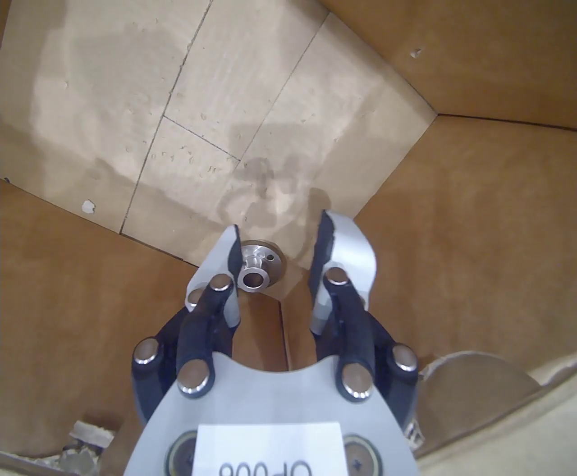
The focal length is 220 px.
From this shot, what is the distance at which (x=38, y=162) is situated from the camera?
153mm

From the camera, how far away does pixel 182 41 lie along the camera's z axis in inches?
4.93

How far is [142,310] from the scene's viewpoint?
154 millimetres

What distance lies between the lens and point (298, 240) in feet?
0.671

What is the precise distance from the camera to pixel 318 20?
123 mm

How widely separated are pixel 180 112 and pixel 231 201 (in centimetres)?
7.2

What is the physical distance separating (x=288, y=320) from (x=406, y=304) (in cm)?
12.1

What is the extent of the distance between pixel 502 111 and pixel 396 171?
75mm

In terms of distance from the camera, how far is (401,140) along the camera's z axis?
166 mm

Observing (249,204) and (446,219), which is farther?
(249,204)

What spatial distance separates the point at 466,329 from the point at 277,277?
0.149m

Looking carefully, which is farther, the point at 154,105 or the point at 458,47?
the point at 154,105

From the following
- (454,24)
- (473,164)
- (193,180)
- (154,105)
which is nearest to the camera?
(454,24)

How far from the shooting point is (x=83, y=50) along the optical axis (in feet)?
0.403

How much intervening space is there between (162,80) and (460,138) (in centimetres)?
19.6

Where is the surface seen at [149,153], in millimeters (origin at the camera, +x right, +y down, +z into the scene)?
(-93, -57, 157)

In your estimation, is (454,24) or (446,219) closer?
(454,24)

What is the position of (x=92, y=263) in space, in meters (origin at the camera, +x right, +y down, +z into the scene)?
(-0.135, 0.023, 0.157)

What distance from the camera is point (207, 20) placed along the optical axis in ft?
0.395

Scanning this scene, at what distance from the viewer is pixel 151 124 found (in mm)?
148

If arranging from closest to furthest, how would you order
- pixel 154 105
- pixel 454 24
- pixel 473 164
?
pixel 454 24, pixel 473 164, pixel 154 105

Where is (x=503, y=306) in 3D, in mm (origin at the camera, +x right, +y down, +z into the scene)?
(96, 31, 82)

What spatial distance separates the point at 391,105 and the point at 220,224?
0.163 metres
